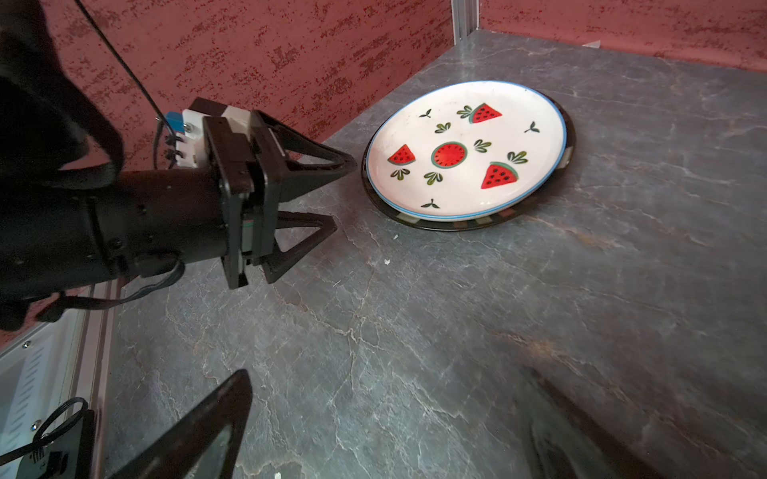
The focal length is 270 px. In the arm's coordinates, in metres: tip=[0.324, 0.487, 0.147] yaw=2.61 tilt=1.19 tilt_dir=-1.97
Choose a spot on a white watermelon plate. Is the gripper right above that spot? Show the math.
White watermelon plate: pixel (464, 151)
Where the gripper would land: (433, 429)
Error right in the image ≈ 0.073 m
Error up in the image ≈ 0.234 m
Image right, in the arm's axes = (cos(yaw), sin(yaw)) = (cos(2.61), sin(2.61)) = (-0.862, 0.507)
Image up, in the arm's axes = (-sin(yaw), cos(yaw)) = (-0.507, -0.862)
Move = error right × image right + error up × image up = 0.073 × (-0.862, 0.507) + 0.234 × (-0.507, -0.862) = (-0.182, -0.165) m
Goal = tip + move = (0.324, 0.487) + (-0.182, -0.165) = (0.142, 0.322) m
Distance to move = √((-0.182)² + (-0.165)²) = 0.246 m
Lined up (within 0.02 m)? 0.246 ≥ 0.02, so no
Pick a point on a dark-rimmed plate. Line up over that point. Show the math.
Dark-rimmed plate: pixel (456, 224)
Where the gripper would land: (433, 429)
Error right in the image ≈ 0.046 m
Error up in the image ≈ 0.141 m
Image right, in the arm's axes = (cos(yaw), sin(yaw)) = (cos(2.61), sin(2.61)) = (-0.862, 0.507)
Image up, in the arm's axes = (-sin(yaw), cos(yaw)) = (-0.507, -0.862)
Move = error right × image right + error up × image up = 0.046 × (-0.862, 0.507) + 0.141 × (-0.507, -0.862) = (-0.111, -0.098) m
Goal = tip + move = (0.324, 0.487) + (-0.111, -0.098) = (0.213, 0.389) m
Distance to move = √((-0.111)² + (-0.098)²) = 0.148 m
Already lined up (within 0.02 m)? 0.148 ≥ 0.02, so no
